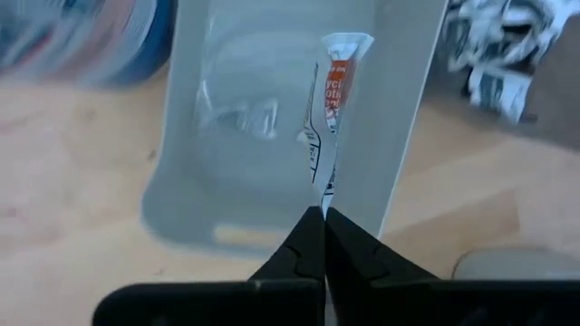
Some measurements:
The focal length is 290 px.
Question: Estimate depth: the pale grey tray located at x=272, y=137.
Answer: 22.8 cm.

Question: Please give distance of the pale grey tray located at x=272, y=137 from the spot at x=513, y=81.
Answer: 19.2 cm.

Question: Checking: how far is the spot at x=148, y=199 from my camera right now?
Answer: 17.3 cm.

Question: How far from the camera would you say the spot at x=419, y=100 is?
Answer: 15.1 cm.

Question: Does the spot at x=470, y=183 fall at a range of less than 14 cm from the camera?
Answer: No.

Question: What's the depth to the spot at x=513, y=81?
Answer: 22.5 cm.

